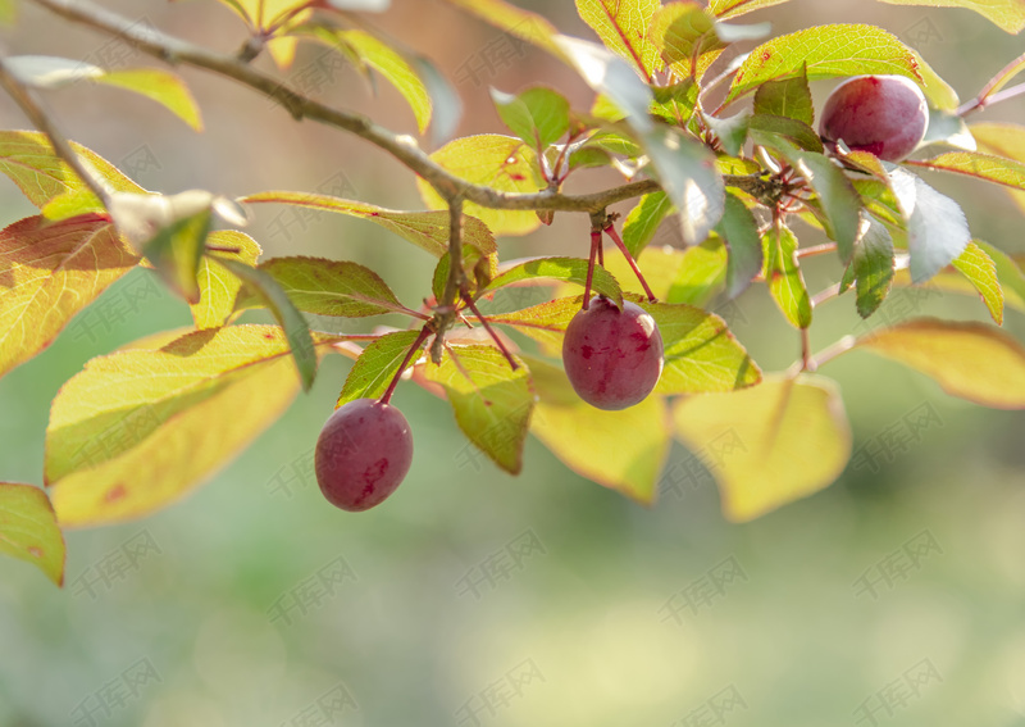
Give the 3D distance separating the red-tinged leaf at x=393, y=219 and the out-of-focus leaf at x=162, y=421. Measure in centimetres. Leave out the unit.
8
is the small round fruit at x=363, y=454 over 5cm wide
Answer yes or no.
No.
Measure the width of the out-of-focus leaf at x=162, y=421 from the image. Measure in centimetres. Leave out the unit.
4
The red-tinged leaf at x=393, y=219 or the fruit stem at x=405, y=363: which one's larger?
red-tinged leaf
